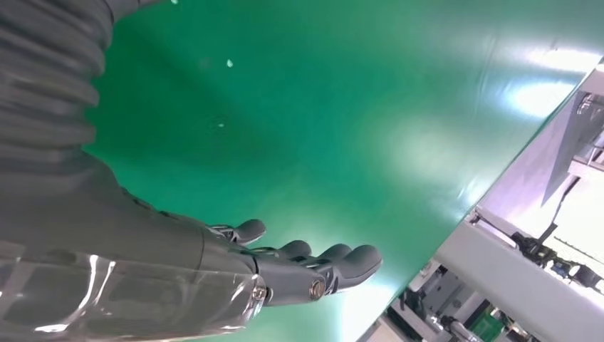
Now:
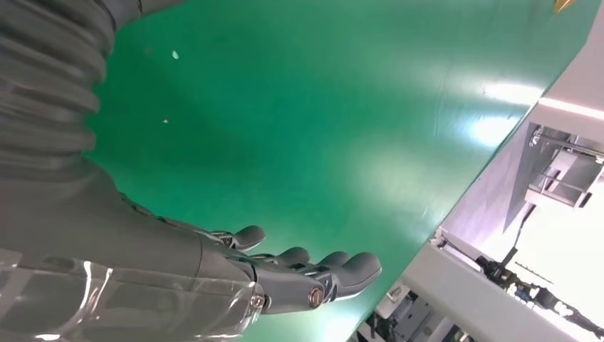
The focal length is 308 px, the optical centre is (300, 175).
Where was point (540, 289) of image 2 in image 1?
[580, 267]
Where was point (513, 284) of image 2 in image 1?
[550, 261]
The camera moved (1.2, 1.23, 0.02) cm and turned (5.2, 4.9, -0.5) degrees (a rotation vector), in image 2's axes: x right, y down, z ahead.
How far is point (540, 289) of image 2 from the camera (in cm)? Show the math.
Same point in image 1: (580, 267)
Lens distortion: small
With the camera's turn undone = (580, 267) rotated by (-5.2, -4.9, 0.5) degrees = (542, 293)
Shift in y = 293 - 289 = 4 px, too small to triangulate
Depth: about 115.1 cm
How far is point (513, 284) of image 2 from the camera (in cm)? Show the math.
Same point in image 1: (550, 261)
Lens distortion: small
With the camera's turn undone = (550, 261) rotated by (-5.2, -4.9, 0.5) degrees = (515, 288)
Shift in y = 288 - 284 = 4 px, too small to triangulate
Depth: about 117.8 cm
